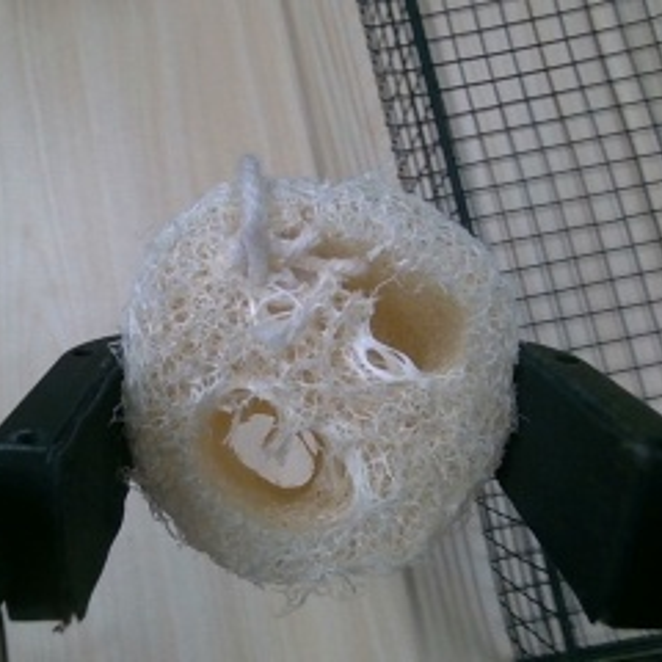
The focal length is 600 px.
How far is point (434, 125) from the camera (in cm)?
27.9
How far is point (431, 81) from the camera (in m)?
0.275
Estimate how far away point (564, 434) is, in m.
0.075
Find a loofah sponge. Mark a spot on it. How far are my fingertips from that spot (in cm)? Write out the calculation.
Where the fingertips would meet: at (302, 365), depth ≈ 11.2 cm
Loofah sponge: at (318, 335), depth ≈ 7.0 cm
Forward = object depth - fingertip depth = 7.0 - 11.2 = -4.2 cm
Right of the fingertips ≈ -0.1 cm
Down from the fingertips ≈ -0.6 cm
Straight-line distance = √(forward² + right² + down²) = √((-4.2)² + (-0.1)² + (-0.6)²) = 4.2 cm
